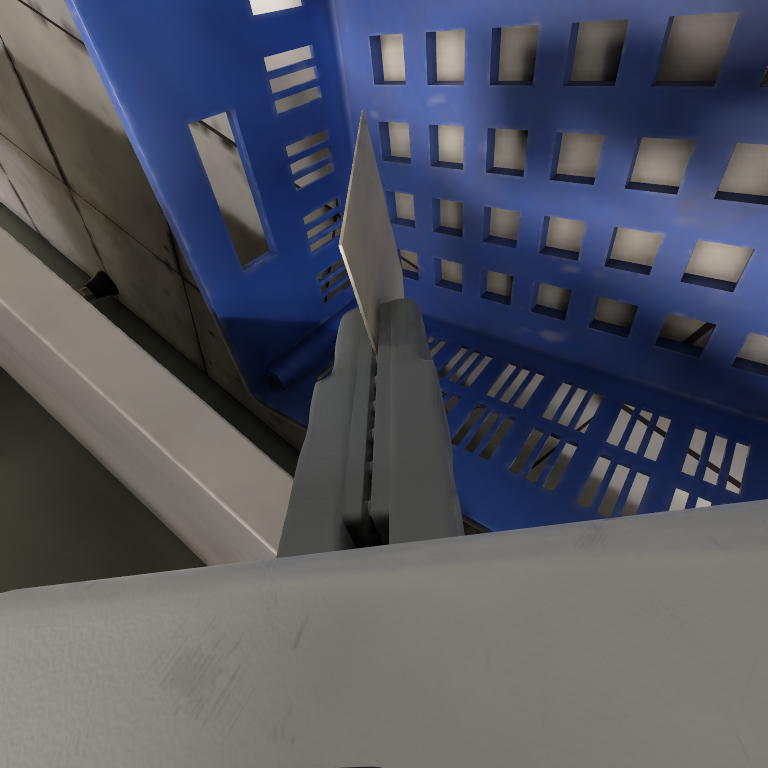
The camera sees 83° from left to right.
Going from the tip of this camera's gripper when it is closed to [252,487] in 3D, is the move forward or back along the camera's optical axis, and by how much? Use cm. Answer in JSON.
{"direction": "forward", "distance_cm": 5.2}

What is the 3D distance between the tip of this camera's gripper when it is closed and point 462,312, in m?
0.239

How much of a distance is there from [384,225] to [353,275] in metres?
0.096

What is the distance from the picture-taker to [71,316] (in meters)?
0.225

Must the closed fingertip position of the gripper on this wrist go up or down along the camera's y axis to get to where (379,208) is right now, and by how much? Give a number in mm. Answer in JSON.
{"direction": "up", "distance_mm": 43}

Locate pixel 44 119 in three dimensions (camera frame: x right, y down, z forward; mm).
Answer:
(-515, -401, 657)

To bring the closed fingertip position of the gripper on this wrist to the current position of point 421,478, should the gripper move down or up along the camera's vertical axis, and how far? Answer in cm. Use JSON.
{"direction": "down", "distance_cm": 4.2}

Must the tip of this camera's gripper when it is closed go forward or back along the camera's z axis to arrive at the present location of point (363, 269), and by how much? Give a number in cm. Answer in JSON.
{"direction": "back", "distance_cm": 3.8}

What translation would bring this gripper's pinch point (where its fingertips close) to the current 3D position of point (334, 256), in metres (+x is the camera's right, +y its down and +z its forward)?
(-0.043, -0.080, 0.218)

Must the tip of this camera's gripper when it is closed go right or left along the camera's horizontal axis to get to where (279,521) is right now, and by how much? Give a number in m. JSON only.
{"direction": "left", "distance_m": 0.047}

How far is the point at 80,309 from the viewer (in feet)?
0.749

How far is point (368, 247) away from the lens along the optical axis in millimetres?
122

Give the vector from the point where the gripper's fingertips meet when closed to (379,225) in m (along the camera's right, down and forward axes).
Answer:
(-0.003, -0.032, 0.016)

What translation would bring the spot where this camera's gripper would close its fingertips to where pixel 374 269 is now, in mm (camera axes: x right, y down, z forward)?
(-4, -7, -18)

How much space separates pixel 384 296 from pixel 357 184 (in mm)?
33

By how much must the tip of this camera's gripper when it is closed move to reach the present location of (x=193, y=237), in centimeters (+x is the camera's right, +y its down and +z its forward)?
(-11.5, -6.1, 11.5)

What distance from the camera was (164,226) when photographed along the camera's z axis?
24.95 inches

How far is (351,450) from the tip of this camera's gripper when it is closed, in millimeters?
75

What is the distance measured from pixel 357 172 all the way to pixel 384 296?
0.037 m

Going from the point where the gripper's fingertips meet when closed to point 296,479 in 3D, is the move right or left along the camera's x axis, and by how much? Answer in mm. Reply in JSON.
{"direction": "left", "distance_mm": 17}
